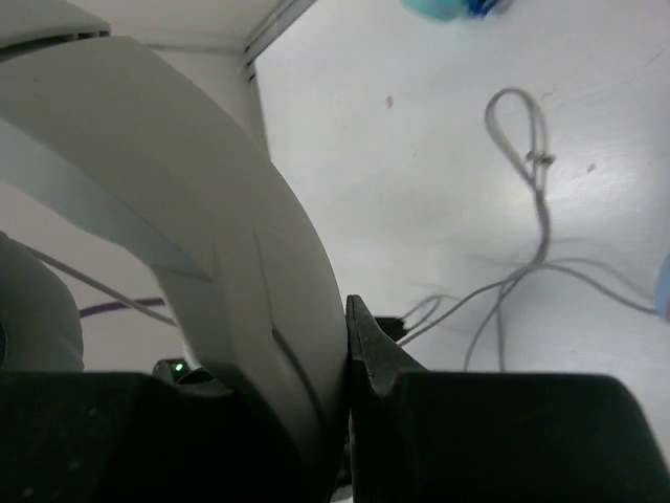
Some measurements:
### Is the table at (440, 189) more than 80 centimetres from where the picture was taken?
no

### When you look at this photo, can you tell me which of the two, the point at (494, 34) or the point at (86, 132), is positioned farther away from the camera that took it?
point at (494, 34)

### Of the point at (530, 383) and the point at (316, 260), which is a longer way from the camera?
point at (316, 260)

